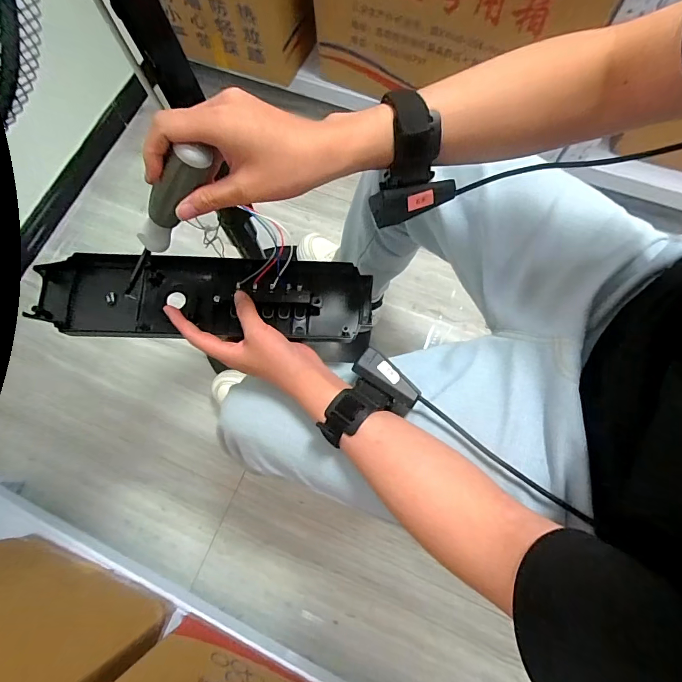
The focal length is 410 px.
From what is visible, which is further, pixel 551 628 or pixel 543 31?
pixel 543 31

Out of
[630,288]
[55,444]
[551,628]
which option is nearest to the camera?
[551,628]

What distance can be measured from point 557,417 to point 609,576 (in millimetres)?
136

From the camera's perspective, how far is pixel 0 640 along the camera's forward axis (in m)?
0.493

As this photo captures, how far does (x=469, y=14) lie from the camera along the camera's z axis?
0.814m

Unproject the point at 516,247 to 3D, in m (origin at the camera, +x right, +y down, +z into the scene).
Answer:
(0.200, -0.107, 0.465)

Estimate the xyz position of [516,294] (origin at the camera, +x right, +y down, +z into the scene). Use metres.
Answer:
(0.192, -0.051, 0.444)

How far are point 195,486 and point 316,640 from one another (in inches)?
16.17

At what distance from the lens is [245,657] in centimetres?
66.5

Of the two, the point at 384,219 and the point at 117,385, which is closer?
the point at 384,219

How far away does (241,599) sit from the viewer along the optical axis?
0.847 meters

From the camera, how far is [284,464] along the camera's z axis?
429 mm

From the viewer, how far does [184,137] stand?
10.80 inches

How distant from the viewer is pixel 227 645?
2.216 feet

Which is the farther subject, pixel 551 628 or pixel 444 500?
pixel 444 500

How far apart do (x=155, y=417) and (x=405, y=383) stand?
80.0 centimetres

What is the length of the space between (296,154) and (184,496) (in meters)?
0.876

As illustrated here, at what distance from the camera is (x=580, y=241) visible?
1.458 ft

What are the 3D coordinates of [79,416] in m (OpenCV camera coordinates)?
(-0.648, 0.188, 1.008)

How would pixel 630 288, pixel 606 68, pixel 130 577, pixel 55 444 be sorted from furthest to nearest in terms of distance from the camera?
pixel 55 444 → pixel 130 577 → pixel 630 288 → pixel 606 68

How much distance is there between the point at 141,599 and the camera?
69.7 centimetres

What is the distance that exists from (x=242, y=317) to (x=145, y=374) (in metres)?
0.714

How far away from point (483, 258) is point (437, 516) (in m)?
0.302
